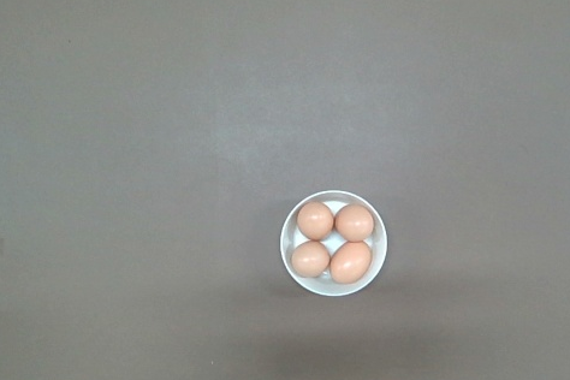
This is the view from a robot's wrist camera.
Input: If only a small saucer is free to put one down on, which would fit on it less easily, the white bowl @ [333, 197] or the topmost egg @ [355, 224]? Answer in JSON.
Output: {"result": "the white bowl"}
Input: If a report wrongly lists one of the white bowl @ [333, 197] or the topmost egg @ [355, 224] as the larger, which one does it list? Answer in JSON.
Output: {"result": "the topmost egg"}
